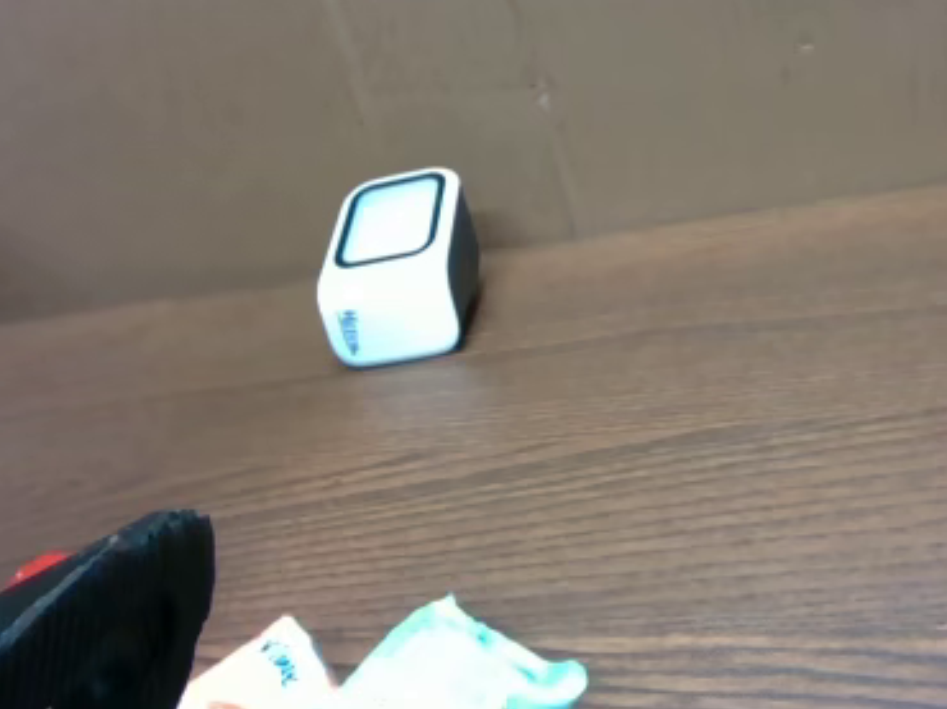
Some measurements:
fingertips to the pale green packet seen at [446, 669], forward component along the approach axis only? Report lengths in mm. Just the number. 125
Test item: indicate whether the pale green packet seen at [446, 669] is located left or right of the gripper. left
